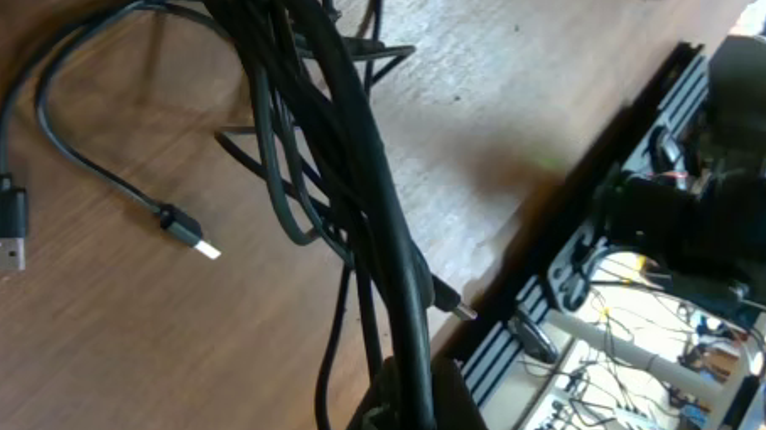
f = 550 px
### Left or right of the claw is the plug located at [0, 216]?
I'm going with left.

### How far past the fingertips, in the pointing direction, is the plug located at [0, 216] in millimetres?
It's 96 millimeters.

